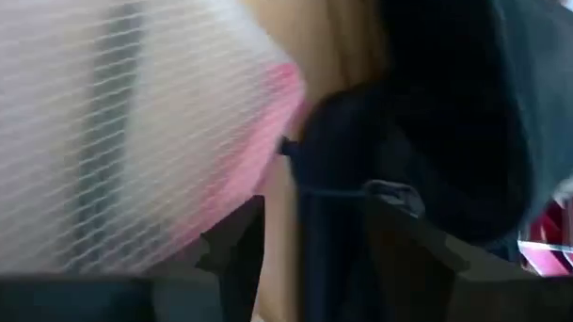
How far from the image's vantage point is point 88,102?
0.300 feet

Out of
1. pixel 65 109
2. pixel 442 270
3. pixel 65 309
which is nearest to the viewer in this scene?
pixel 65 309

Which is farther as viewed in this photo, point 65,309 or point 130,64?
point 130,64

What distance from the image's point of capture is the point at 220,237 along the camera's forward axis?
0.237 feet

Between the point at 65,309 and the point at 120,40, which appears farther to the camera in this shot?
the point at 120,40

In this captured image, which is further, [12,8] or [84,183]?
[84,183]

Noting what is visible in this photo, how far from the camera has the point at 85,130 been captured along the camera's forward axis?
0.09 metres

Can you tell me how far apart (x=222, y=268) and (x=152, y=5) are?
9.5cm

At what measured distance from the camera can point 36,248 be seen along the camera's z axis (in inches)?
3.85

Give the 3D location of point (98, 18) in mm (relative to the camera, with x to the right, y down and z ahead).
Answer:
(-58, -44, 93)

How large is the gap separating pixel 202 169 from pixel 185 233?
3.3 centimetres

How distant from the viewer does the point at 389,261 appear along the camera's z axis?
8.6 cm

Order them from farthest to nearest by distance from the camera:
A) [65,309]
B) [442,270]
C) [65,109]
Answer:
[65,109]
[442,270]
[65,309]

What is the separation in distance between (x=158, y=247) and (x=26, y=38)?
0.08 m

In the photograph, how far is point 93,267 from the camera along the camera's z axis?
0.11 m

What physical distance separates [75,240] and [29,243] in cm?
1.3

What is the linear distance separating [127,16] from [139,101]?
0.03 metres

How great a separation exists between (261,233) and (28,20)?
0.285 feet

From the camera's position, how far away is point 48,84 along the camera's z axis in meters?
0.08

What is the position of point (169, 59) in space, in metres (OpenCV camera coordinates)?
(-0.042, -0.037, 0.111)

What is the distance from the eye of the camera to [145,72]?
103 millimetres

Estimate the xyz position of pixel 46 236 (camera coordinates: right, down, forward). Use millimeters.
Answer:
(-79, 25, 100)

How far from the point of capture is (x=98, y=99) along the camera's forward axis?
93mm
